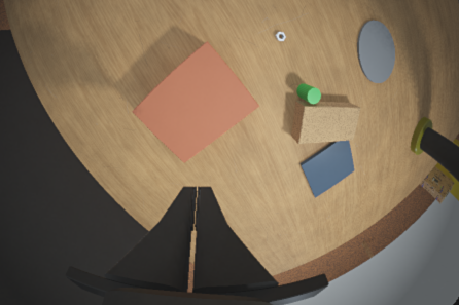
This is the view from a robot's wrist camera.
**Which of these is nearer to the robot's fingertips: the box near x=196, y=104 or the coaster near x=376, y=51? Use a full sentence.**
Measured against the box near x=196, y=104 and the coaster near x=376, y=51, the gripper tips sit closer to the box.

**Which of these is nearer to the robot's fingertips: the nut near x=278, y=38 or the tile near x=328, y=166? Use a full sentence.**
Measured against the nut near x=278, y=38 and the tile near x=328, y=166, the gripper tips sit closer to the nut.

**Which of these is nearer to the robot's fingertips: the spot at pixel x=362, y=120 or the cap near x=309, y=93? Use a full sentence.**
Measured against the spot at pixel x=362, y=120 and the cap near x=309, y=93, the gripper tips sit closer to the cap near x=309, y=93.

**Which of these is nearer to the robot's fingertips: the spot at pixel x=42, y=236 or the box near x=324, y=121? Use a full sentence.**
Measured against the spot at pixel x=42, y=236 and the box near x=324, y=121, the gripper tips sit closer to the box near x=324, y=121.

